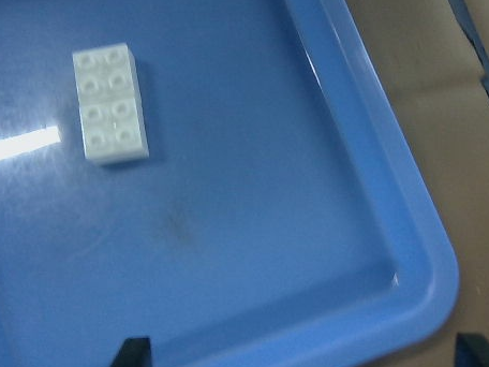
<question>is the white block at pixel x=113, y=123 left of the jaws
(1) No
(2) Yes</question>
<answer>2</answer>
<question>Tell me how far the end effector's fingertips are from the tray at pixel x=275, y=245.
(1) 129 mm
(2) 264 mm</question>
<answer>1</answer>
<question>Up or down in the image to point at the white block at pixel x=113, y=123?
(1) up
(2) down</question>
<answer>1</answer>
